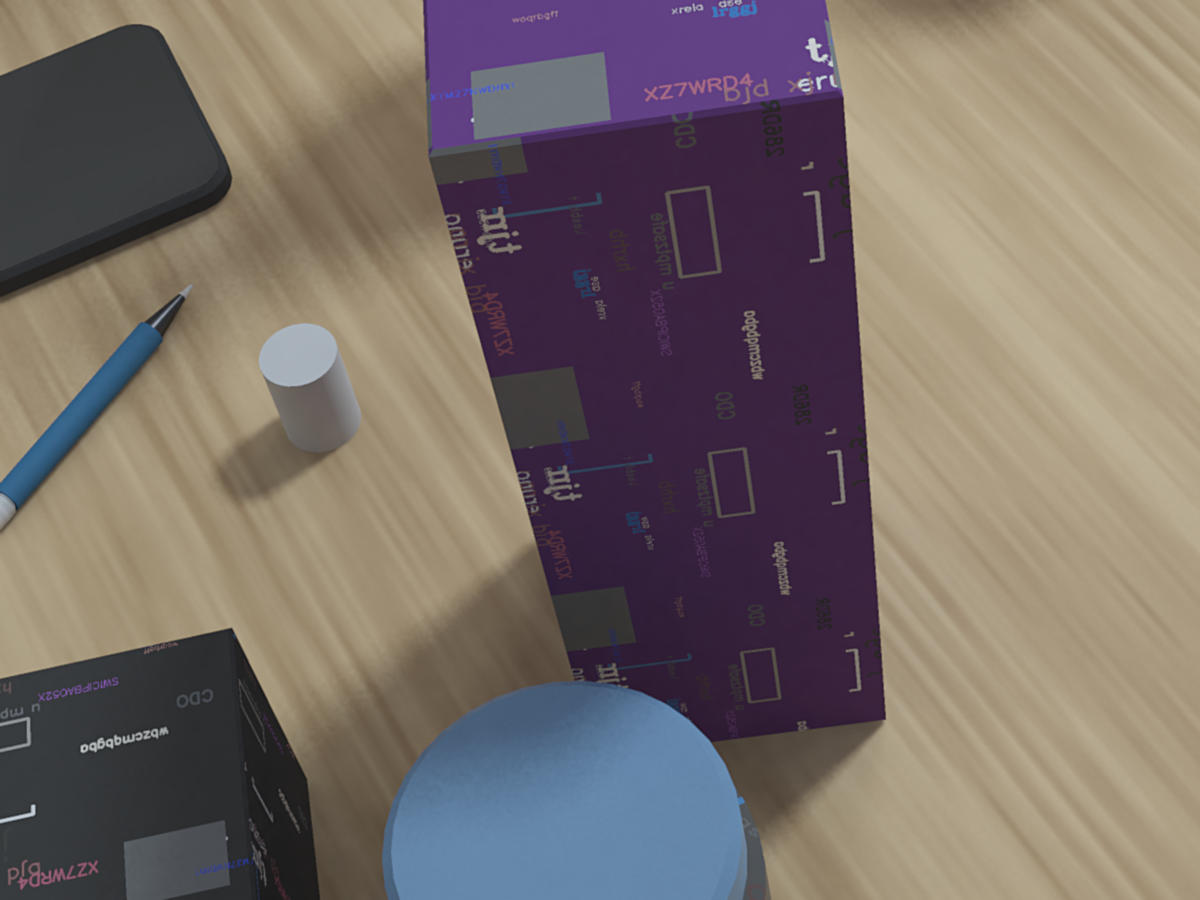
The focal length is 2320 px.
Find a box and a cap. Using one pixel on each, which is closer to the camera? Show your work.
Box: pixel (672, 338), depth ≈ 39.9 cm
Cap: pixel (310, 387), depth ≈ 55.5 cm
Comparison: 39.9 < 55.5
Answer: box
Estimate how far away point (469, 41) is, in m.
0.372
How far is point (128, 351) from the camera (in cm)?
59.4
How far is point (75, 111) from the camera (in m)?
0.647
